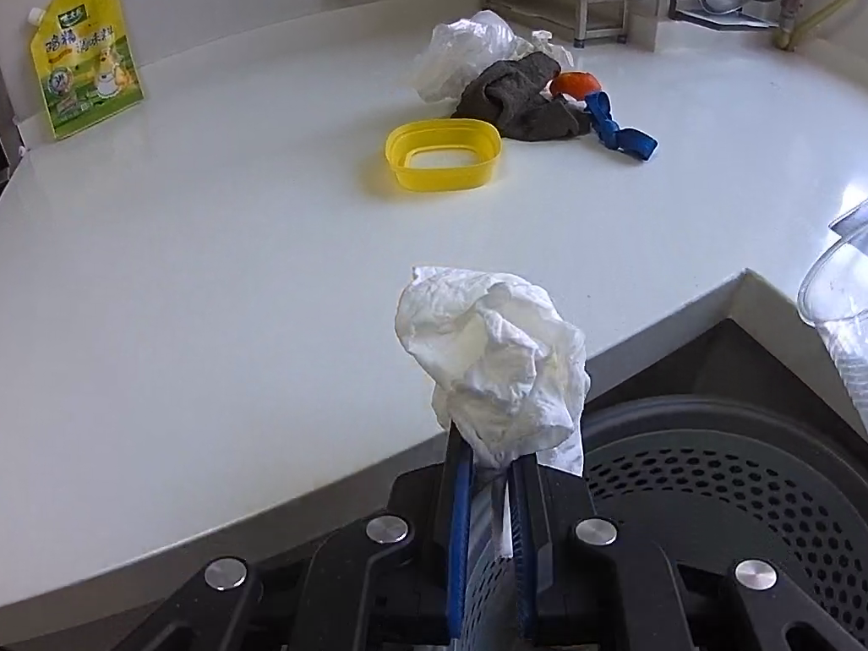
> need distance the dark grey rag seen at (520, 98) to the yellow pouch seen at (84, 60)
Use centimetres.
51.9 cm or so.
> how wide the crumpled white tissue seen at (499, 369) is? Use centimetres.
It measures about 3.6 cm.
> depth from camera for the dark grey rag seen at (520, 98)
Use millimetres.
Roughly 339 mm.
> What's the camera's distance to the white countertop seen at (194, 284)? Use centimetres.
About 24.5 cm.
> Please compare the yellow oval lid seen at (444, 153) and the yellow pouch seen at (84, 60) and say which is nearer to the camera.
The yellow oval lid is in front.
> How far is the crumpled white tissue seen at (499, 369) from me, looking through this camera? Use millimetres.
Maybe 102 mm.
